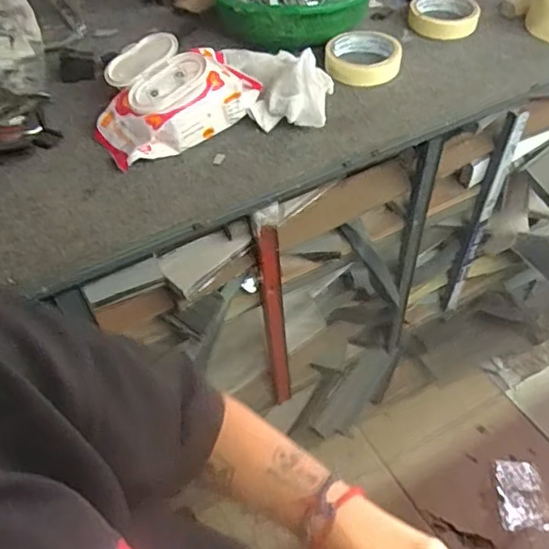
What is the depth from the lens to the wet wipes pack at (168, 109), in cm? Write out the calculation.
Opposite edges: (116, 167), (245, 73)
Real size across the line of sight ≈ 17.9 cm
Apparent size = √((245 − 116)² + (167 − 73)²) = 160 px
Focal length ≈ 580 px
Depth = focal length × real size / apparent size = 580 × 17.9 / 160 = 64.9 cm
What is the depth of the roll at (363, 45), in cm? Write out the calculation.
Opposite edges: (324, 59), (401, 58)
Real size across the line of sight ≈ 9.9 cm
Apparent size = √((401 − 324)² + (59 − 58)²) = 77 px
Depth = focal length × real size / apparent size = 580 × 9.9 / 77 = 74.6 cm
